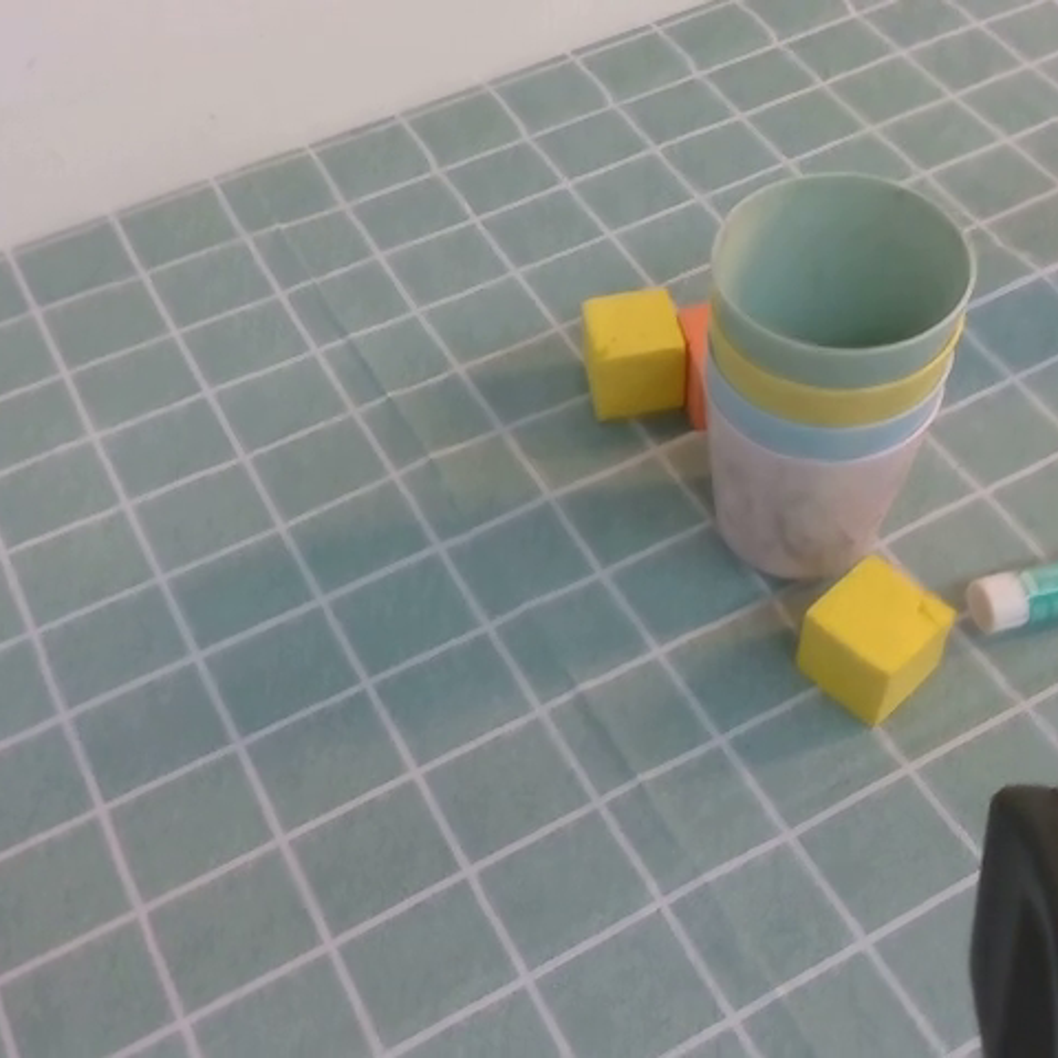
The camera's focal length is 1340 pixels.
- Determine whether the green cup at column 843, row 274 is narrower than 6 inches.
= yes
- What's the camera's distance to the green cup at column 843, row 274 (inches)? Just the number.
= 16.7
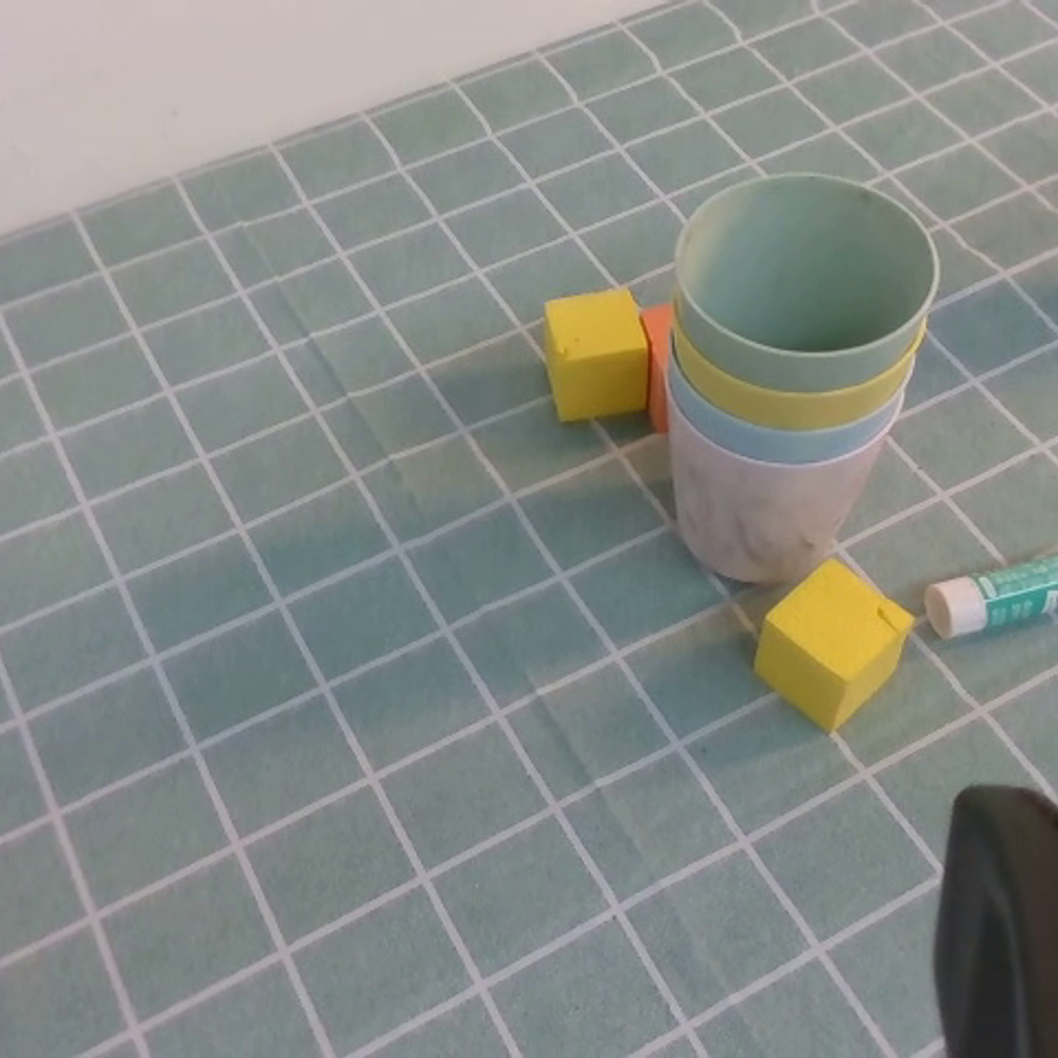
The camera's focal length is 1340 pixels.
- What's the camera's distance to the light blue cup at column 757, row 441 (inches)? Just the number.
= 15.7
